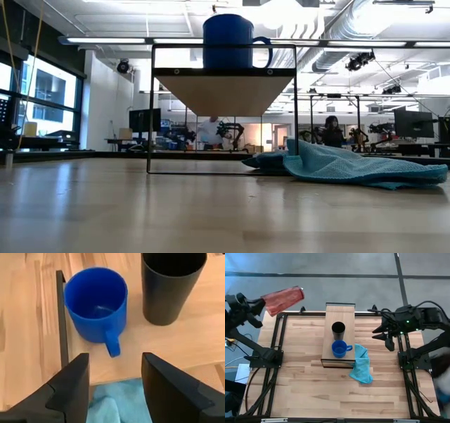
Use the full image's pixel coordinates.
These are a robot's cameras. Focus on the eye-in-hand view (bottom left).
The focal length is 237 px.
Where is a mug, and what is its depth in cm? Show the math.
Position in the image: (95, 303)
Edge pixels: (95, 267), (95, 343)
Size in the image = 343 - 267 = 76 px
Actual size ~ 11.2 cm
Distance = focal length * actual size / size in the image = 237 * 11.2 / 76 = 34.9 cm
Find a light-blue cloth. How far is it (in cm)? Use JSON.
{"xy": [109, 408], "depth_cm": 42.3}
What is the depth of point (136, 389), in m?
0.462
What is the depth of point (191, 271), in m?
0.309
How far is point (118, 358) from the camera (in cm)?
36.5
